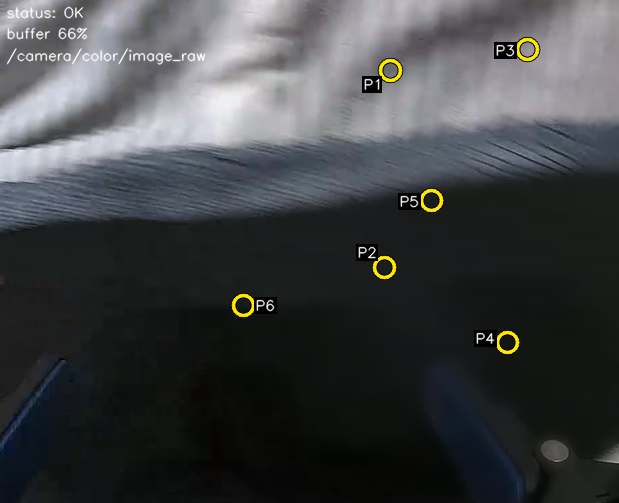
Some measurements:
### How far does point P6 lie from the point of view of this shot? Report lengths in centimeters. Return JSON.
{"result_cm": 16.9}

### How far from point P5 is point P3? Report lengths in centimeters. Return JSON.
{"result_cm": 8.6}

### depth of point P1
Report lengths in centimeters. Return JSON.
{"result_cm": 15.9}

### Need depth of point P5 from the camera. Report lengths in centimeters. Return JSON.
{"result_cm": 18.3}

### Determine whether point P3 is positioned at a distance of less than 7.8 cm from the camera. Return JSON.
{"result": false}

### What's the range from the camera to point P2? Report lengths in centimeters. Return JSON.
{"result_cm": 17.5}

